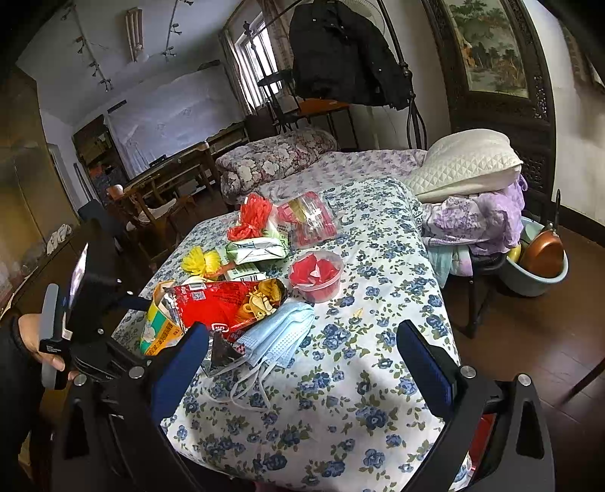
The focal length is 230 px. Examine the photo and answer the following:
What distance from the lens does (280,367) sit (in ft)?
0.616

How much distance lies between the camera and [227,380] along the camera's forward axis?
189mm

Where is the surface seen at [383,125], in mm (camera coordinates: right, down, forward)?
(559, -921, 1366)

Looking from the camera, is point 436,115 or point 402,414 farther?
point 436,115

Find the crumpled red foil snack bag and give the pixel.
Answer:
[226,302]

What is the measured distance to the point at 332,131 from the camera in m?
1.656

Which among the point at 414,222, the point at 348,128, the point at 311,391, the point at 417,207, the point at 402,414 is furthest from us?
the point at 348,128

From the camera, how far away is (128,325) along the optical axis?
305 mm

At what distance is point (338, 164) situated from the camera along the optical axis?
133.1 cm

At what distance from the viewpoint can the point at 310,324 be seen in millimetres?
211

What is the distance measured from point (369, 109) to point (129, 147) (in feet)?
10.002

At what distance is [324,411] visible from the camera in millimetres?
146

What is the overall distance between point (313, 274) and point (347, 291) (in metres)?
0.041

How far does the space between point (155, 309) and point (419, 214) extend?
21.36 inches

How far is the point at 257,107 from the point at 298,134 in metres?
1.754

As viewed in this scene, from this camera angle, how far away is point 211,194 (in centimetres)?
263.4

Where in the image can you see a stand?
(401,53)

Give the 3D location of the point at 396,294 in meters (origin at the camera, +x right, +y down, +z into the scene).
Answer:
(0.090, 0.035, 0.211)

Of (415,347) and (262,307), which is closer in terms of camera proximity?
(415,347)
